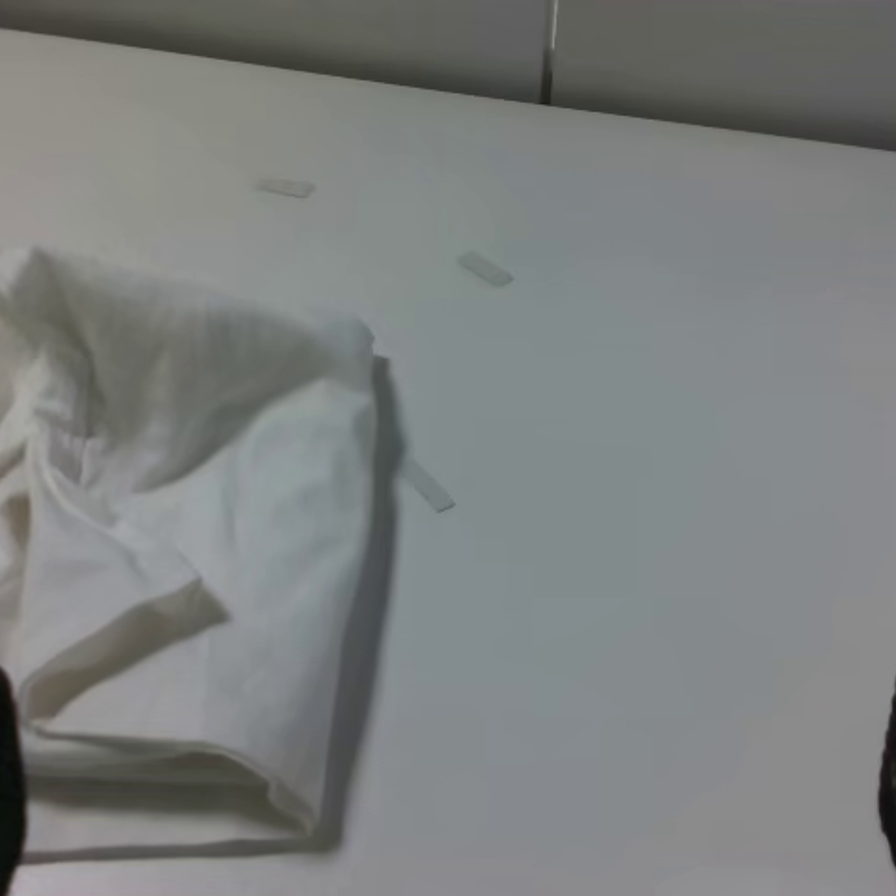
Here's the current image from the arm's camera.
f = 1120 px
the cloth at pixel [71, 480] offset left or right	14 cm to the left.
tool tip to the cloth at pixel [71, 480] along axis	31 cm.
